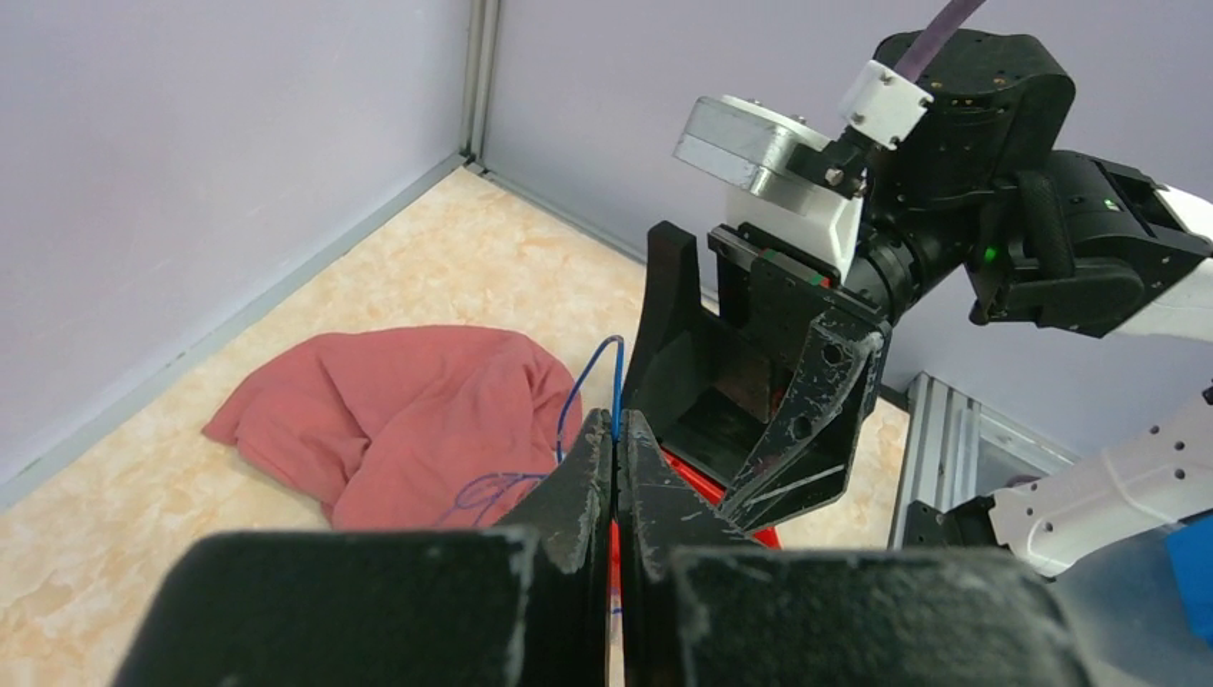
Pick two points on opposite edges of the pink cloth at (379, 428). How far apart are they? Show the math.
Actual size ≈ 32.3 cm
Edge pixels: (206, 435), (555, 422)
Apparent size = √((555 - 206)² + (435 - 422)²) = 349 px
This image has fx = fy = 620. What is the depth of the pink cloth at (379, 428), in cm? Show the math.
Distance = focal length × actual size / apparent size = 620 × 32.3 / 349 = 57.4 cm
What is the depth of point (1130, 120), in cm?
58.1
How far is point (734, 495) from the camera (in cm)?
24.8
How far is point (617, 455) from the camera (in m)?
0.11
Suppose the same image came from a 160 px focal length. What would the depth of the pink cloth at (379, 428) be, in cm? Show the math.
Distance = focal length × actual size / apparent size = 160 × 32.3 / 349 = 14.8 cm
